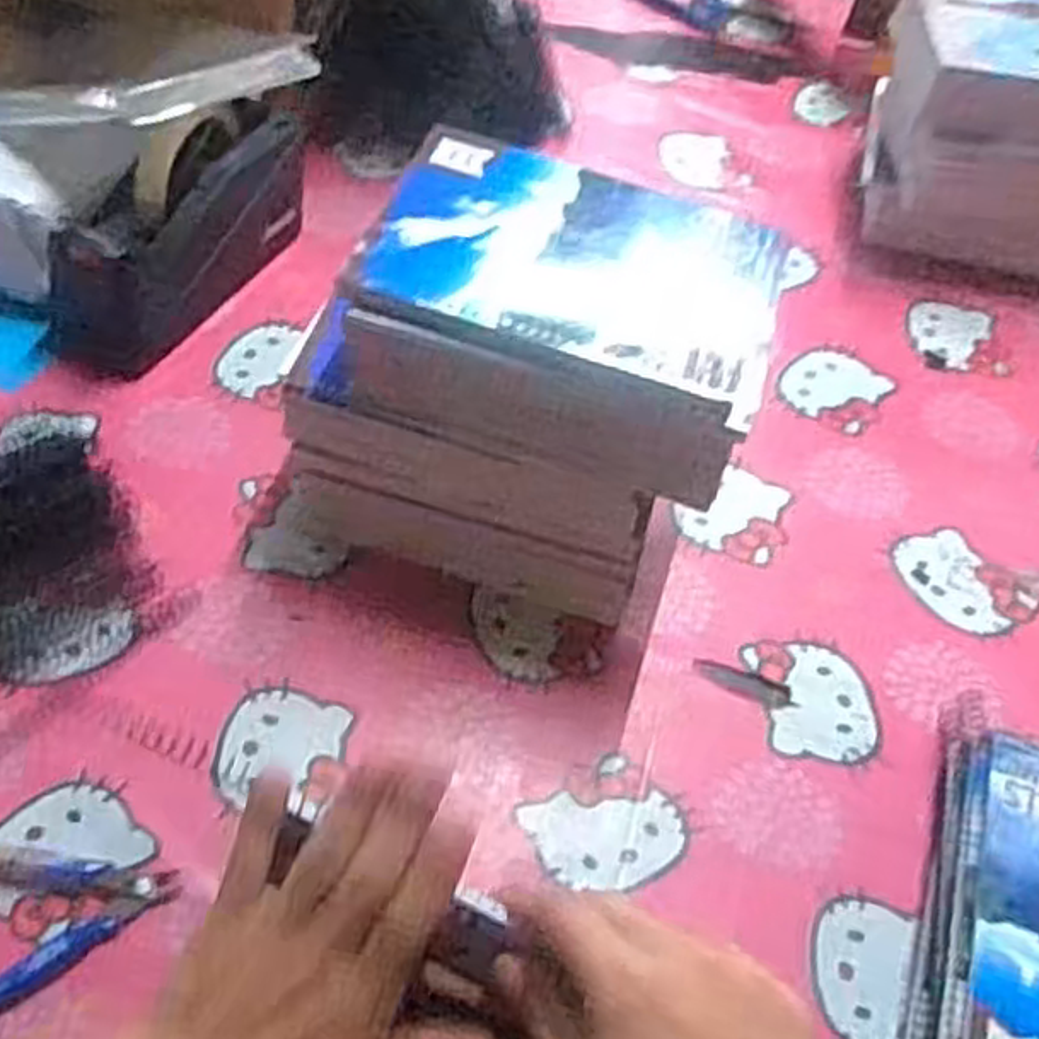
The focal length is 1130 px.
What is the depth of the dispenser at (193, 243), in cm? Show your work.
Edges: (51, 347), (305, 135)
Real size ≈ 22.0 cm
Size in pixels = sqrt((305 - 51)^2 + (347 - 135)^2) = 331 px
Distance from the camera = focal length * real size / size in pixels = 1130 * 22.0 / 331 = 75.1 cm
